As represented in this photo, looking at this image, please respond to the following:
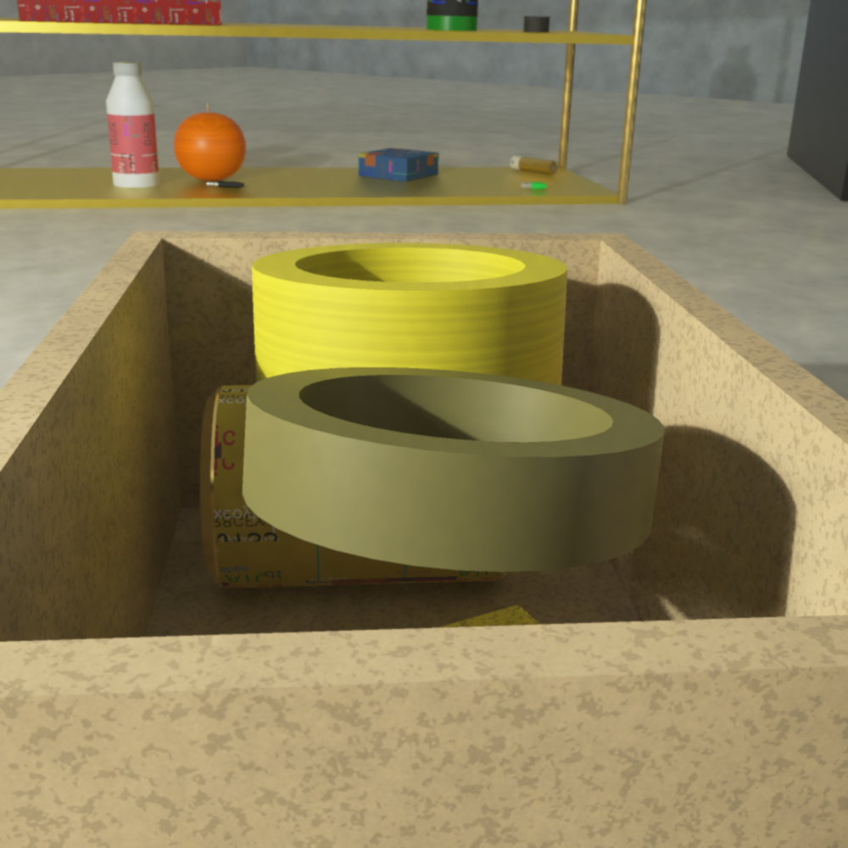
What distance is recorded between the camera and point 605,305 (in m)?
0.408

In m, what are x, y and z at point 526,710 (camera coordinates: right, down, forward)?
(0.014, 0.040, 0.142)

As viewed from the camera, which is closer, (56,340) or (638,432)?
(638,432)

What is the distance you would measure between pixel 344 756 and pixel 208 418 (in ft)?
0.734

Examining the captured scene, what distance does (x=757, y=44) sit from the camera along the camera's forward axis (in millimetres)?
2687

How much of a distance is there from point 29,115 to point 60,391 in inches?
75.63

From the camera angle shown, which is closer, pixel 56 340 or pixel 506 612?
pixel 56 340

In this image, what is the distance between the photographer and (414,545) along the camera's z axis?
204mm

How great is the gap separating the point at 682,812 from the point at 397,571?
0.702 ft

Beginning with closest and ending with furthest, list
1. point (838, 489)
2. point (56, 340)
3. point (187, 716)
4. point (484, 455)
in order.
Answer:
point (187, 716)
point (484, 455)
point (838, 489)
point (56, 340)

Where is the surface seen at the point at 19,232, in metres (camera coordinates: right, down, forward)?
(-0.384, -0.181, 0.966)

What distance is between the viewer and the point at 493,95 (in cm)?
270.7

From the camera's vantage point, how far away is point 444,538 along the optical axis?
203mm

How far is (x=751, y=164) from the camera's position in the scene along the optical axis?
5.085 feet

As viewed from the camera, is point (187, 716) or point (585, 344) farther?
point (585, 344)

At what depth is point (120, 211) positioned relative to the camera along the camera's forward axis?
1.076m

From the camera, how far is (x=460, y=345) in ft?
0.970

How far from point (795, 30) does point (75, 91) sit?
1.829m

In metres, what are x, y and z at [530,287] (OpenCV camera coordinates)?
(0.032, -0.041, 0.303)

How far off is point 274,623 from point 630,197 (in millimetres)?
994

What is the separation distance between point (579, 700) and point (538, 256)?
0.774 ft

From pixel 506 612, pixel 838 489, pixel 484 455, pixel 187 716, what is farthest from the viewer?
pixel 506 612

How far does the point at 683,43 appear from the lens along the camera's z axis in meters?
2.796
